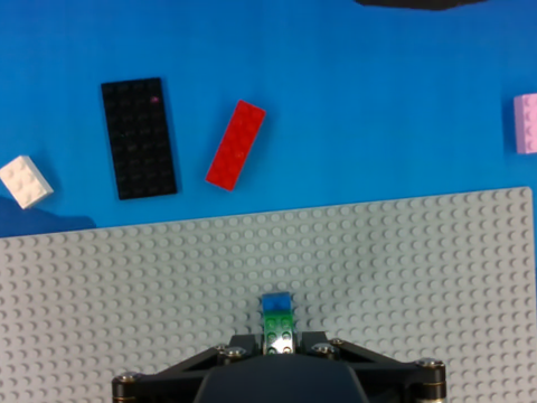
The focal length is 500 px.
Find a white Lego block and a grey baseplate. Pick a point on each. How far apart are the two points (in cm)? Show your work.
White Lego block: at (22, 178), depth ≈ 26.9 cm
Grey baseplate: at (59, 309), depth ≈ 28.5 cm
Difference across the image ≈ 7.4 cm
Depth difference = 28.5 - 26.9 = 1.6 cm
Straight-line distance = sqrt(difference across the image^2 + depth difference^2) = sqrt(7.4^2 + 1.6^2) = 7.6 cm
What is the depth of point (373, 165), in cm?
28.6
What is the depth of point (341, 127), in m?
0.28
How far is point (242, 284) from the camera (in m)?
0.29
